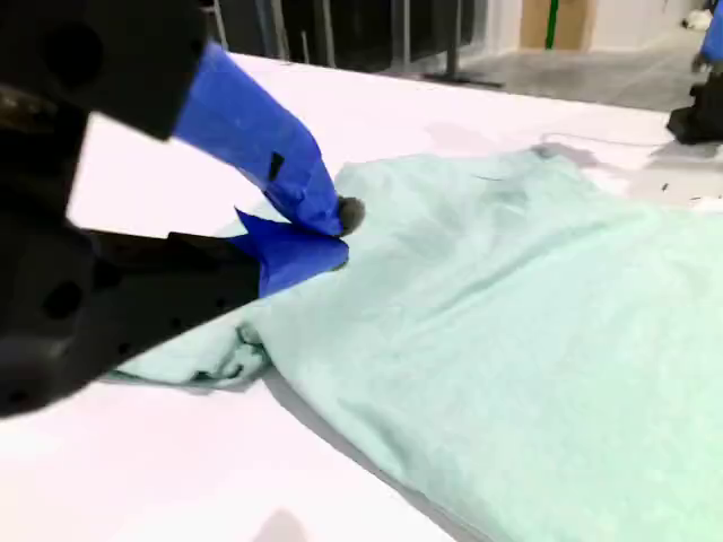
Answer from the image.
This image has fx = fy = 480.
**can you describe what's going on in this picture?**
a black gripper with blue-covered fingertips is closed over a pale mint green piece of fabric on a white table. the cloth is mostly spread out, with a crumpled bit near the gripper. behind the table there's a grey floor and some dark panels.

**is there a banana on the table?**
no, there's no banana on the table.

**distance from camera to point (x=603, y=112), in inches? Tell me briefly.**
I'd say 16.9 in.

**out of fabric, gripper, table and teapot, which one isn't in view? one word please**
teapot

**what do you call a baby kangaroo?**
a baby kangaroo is called a joey.

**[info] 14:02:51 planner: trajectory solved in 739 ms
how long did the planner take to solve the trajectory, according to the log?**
it took 739 ms.

